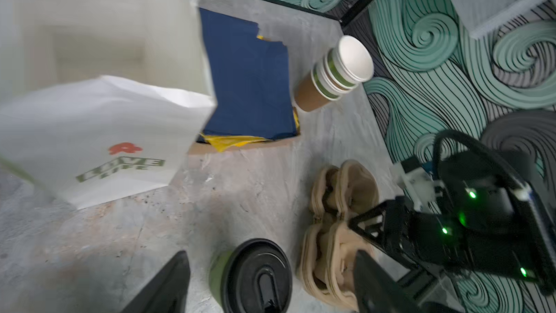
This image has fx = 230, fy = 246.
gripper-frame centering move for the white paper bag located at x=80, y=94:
left: 91 mm; up: 51 mm
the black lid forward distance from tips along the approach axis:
95 mm
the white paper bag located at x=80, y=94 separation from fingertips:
114 mm
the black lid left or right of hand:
left
